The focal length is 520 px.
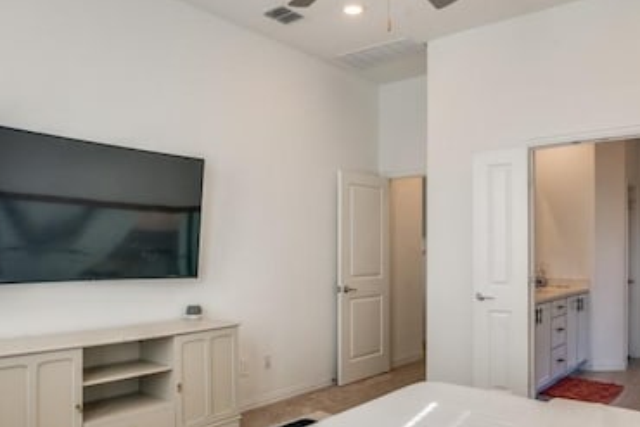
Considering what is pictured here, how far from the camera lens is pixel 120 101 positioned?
350cm

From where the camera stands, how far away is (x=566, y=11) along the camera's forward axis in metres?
3.85

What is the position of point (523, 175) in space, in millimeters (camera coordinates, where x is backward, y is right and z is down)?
(-3878, 1517, -275)

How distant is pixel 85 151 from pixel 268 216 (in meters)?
1.64

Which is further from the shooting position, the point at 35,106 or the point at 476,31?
the point at 476,31

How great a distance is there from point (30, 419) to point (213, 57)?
2753 mm

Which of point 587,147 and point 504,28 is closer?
point 504,28

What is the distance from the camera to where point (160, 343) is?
330 cm

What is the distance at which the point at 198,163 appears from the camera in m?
3.79

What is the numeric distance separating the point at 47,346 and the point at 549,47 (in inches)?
151

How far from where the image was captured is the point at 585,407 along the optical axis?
208 cm

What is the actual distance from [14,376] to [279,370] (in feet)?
7.49

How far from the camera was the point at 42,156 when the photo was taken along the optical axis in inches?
117

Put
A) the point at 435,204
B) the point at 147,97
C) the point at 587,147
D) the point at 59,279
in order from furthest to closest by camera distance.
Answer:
the point at 587,147, the point at 435,204, the point at 147,97, the point at 59,279

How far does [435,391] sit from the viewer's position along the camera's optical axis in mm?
2330

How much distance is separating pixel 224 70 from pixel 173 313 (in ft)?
6.24

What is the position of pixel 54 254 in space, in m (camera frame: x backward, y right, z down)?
(-3.00, -1.52, 0.25)

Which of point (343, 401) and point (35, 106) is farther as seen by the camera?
point (343, 401)

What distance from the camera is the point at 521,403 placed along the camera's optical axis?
84.1 inches

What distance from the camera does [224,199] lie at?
4.10 meters

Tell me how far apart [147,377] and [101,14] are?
2.35 meters

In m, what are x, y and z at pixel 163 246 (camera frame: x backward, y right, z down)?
(-3.58, -1.07, 0.23)

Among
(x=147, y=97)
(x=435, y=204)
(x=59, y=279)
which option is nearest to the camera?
(x=59, y=279)
